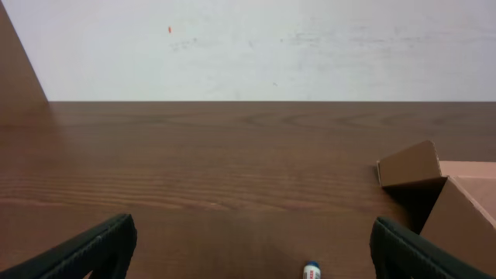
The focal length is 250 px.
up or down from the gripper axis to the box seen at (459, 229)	Down.
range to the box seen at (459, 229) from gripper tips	7.8in.
